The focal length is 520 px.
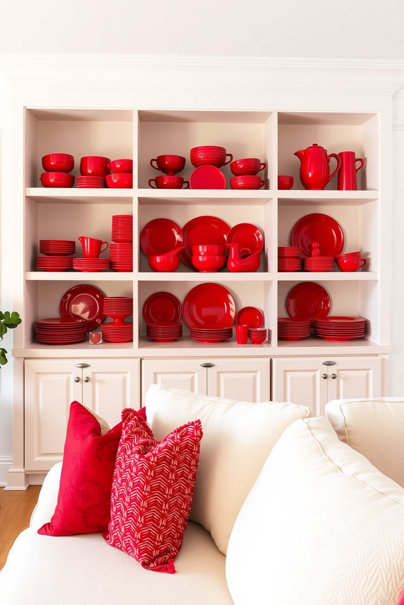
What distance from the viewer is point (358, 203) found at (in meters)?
3.51

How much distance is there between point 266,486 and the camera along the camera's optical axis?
4.14ft

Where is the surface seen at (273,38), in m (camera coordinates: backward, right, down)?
(-2.82, 0.39, -1.44)

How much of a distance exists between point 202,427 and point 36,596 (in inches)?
25.6

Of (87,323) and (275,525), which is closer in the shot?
(275,525)

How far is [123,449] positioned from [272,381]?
1784 millimetres

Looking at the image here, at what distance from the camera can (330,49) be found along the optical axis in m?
2.95

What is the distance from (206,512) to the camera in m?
1.57

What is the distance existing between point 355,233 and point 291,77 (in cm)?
113

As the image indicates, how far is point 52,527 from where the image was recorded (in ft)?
5.18

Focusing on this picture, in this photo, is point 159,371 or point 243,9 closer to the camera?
point 243,9

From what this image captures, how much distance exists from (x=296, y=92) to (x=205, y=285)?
1358mm

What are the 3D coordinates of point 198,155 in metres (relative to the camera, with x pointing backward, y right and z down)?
(-3.29, -0.02, -0.93)

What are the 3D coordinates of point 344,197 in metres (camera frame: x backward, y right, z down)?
(-3.22, 0.89, -0.65)

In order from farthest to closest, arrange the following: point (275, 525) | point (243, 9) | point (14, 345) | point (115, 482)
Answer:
point (14, 345) → point (243, 9) → point (115, 482) → point (275, 525)

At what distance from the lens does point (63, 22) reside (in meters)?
2.63

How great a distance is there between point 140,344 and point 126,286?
0.50m

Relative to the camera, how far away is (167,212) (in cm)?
353

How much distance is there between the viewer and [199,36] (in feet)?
9.17

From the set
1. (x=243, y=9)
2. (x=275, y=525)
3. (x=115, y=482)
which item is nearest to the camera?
(x=275, y=525)

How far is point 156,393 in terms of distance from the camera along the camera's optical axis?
183 centimetres

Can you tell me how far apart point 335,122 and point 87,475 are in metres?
2.83

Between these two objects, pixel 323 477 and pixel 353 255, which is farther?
pixel 353 255
